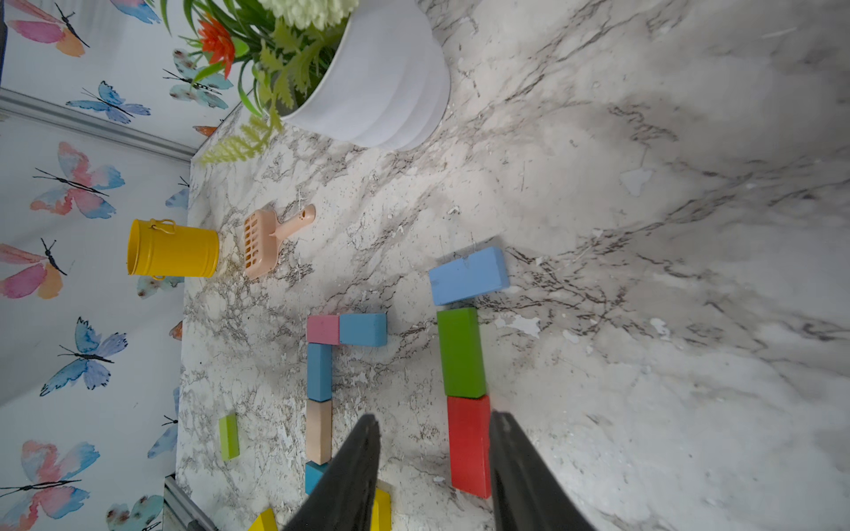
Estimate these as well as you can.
> Please report the distance between the lens and the skewed light blue block at (320, 362). Report lengths in centimeters. Reply in plain English.
Somewhere near 32.9 cm.
> For my lab report, what is the width of the green wooden brick at (465, 382) (centimeters)? Reply in plain English.
3.2 cm or so.
> depth of the red block at (467, 410)
Report lengths in centimeters. Reply in plain English.
The depth is 21.6 cm.
> Given the green wooden brick at (465, 382) and the tan scoop at (267, 233), return the one farther from the camera. Reply in plain English.
The tan scoop is more distant.
